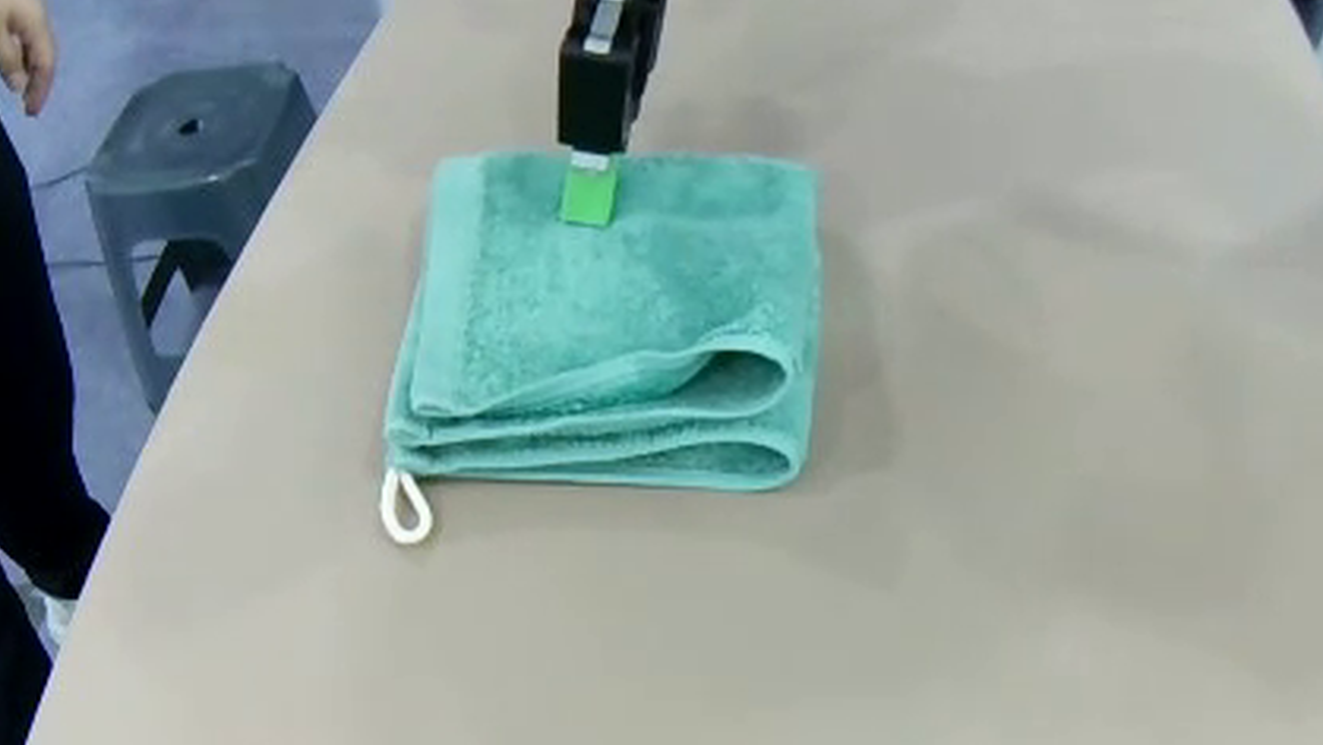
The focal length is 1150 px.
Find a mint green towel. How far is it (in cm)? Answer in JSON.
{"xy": [642, 351], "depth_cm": 44.3}
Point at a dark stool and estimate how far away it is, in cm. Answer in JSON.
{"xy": [184, 175], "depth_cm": 122.1}
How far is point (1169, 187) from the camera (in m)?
0.569
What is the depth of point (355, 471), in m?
0.436
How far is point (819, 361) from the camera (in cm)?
48.1
